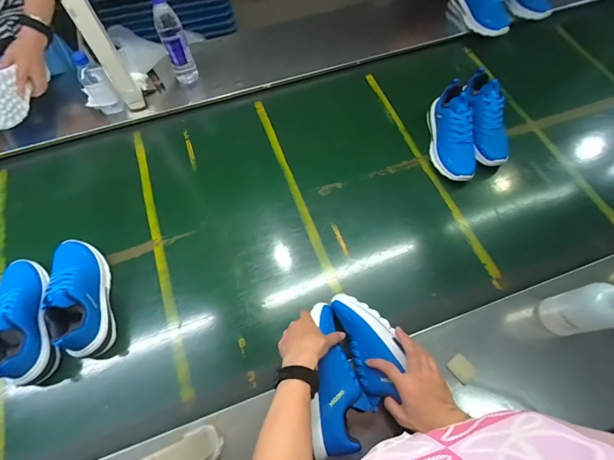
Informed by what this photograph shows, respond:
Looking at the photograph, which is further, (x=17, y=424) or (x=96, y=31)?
(x=96, y=31)

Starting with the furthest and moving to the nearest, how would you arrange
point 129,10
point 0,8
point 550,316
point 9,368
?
point 129,10, point 0,8, point 550,316, point 9,368

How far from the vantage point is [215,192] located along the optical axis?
124.2 cm

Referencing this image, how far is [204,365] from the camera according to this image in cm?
66.2

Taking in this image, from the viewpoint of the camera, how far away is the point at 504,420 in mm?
321

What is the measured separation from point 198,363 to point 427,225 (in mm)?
636

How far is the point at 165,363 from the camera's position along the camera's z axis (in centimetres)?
66.0

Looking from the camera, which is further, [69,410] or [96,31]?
[96,31]

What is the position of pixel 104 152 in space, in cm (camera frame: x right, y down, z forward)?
(-58.5, -22.3, 93.6)

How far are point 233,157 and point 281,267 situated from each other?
1.918 ft

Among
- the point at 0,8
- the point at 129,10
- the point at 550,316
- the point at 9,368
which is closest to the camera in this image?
the point at 9,368

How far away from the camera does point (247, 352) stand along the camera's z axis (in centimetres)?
66.3

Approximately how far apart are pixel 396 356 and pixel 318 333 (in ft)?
0.496

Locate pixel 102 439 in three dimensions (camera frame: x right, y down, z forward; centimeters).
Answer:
(-38.1, 39.0, 60.5)

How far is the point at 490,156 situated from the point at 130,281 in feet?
3.219

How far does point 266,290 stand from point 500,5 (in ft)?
4.731

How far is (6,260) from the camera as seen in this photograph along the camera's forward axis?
0.770 m

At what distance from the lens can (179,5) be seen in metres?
1.779

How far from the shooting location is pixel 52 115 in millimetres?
1001

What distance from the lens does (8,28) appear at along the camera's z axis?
33.87 inches

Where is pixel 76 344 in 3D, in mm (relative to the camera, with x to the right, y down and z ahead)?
(-420, 209, 592)

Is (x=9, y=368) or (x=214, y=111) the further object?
(x=214, y=111)

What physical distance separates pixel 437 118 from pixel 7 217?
3.748 feet
